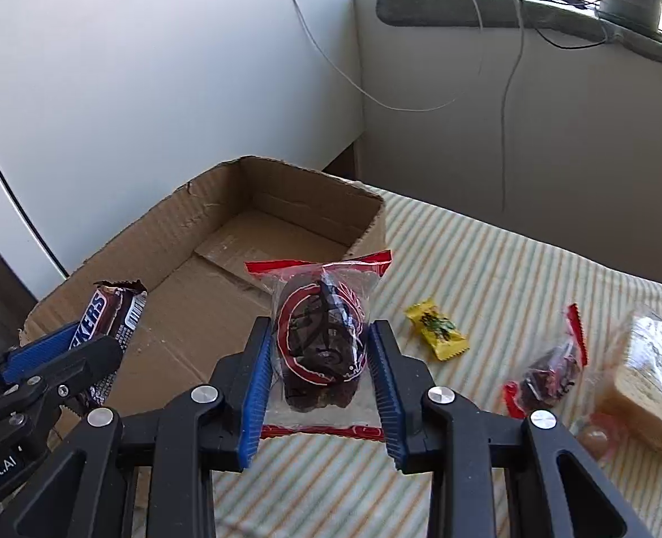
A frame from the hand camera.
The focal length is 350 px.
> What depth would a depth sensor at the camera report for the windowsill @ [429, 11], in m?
The picture puts the windowsill @ [429, 11] at a depth of 0.454 m.
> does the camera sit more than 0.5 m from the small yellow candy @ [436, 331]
no
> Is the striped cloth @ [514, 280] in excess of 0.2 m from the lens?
yes
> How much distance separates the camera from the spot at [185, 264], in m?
Relative to the camera, the spot at [185, 264] sits at a depth of 0.302 m.
